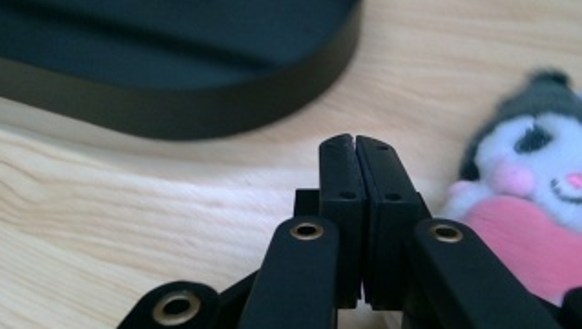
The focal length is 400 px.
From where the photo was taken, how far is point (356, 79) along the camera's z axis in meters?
0.176

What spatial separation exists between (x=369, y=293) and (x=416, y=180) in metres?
0.076

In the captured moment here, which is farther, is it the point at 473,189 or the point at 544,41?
the point at 544,41

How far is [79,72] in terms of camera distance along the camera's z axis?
183 mm

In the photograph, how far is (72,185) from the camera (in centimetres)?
15.1

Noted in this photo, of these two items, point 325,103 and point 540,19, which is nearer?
point 325,103

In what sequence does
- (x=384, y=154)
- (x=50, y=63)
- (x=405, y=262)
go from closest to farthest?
(x=405, y=262) < (x=384, y=154) < (x=50, y=63)

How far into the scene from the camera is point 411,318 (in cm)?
7.3

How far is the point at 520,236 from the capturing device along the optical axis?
0.076 meters

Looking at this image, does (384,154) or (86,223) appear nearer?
(384,154)

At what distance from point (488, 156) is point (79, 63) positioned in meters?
0.178

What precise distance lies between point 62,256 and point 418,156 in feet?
0.427

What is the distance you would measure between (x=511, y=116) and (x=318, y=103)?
0.079 m

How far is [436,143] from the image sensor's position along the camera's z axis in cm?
15.5

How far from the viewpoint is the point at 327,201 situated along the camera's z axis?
78 mm

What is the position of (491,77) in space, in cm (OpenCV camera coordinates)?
(9.2, -4.0, 17.5)

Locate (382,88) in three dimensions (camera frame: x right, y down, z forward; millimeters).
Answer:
(41, -34, 173)

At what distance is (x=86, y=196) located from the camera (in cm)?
14.9

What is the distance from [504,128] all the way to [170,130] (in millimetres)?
115

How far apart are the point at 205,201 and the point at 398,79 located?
0.100 meters

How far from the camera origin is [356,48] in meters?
0.187

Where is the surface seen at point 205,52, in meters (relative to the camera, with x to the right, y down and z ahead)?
(-0.040, -0.053, 0.188)

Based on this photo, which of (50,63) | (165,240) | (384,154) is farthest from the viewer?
(50,63)
